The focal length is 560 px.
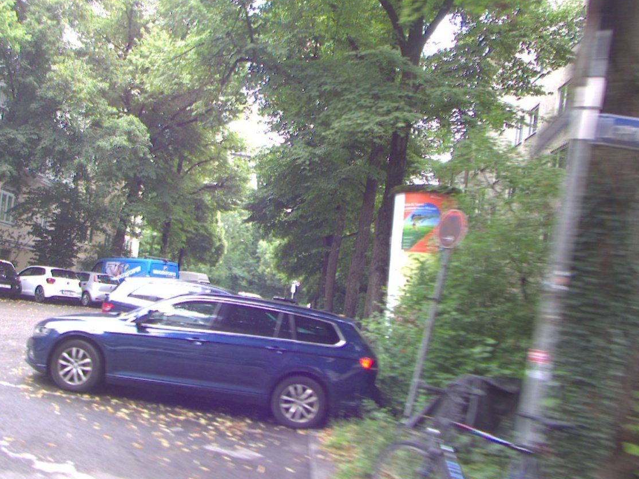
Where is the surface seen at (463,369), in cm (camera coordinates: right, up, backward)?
(163, -145, -673)

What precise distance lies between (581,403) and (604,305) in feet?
2.10

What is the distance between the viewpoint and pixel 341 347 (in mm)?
7000

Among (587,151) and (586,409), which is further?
(586,409)

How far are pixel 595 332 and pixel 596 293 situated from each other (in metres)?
0.25

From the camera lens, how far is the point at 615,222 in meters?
4.07

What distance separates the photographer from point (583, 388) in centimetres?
394

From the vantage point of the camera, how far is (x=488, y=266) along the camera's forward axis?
787 centimetres

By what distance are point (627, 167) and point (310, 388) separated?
404 cm

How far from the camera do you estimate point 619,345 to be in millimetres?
3928

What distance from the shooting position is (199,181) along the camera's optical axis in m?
50.3

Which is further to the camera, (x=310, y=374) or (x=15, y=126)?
(x=15, y=126)

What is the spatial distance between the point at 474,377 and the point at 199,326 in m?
3.93

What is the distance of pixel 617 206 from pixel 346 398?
149 inches

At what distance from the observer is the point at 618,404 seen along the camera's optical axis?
3.88 metres

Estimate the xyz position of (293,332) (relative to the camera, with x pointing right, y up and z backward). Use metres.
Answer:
(-0.34, -1.10, -6.92)

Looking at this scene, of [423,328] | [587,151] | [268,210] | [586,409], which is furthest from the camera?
[268,210]

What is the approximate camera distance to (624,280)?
3993mm

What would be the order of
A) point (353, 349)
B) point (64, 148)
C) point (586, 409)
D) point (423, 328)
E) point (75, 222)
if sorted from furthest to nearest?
point (75, 222) > point (64, 148) > point (423, 328) > point (353, 349) > point (586, 409)

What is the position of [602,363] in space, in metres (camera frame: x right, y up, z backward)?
(1.82, -0.79, -3.94)

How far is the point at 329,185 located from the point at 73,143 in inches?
394

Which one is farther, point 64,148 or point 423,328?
point 64,148

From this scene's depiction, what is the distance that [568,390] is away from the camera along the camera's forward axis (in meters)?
3.98
